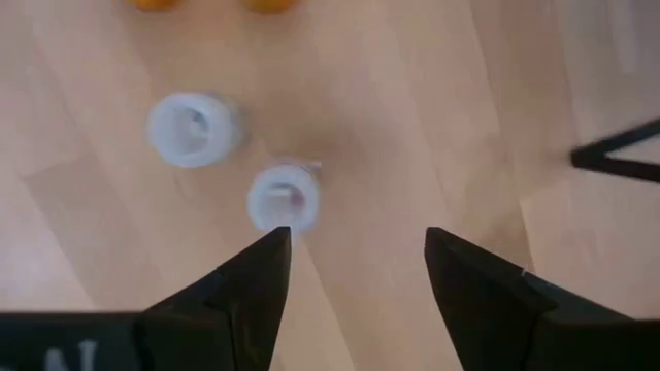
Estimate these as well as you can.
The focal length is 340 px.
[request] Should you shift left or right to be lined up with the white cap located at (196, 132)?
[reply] My answer: left.
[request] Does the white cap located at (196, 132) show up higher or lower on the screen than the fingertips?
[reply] In the picture, the white cap located at (196, 132) appears higher than the fingertips.
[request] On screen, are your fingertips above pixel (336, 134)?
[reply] No.
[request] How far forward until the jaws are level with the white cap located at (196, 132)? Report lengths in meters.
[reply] Approx. 0.046 metres.
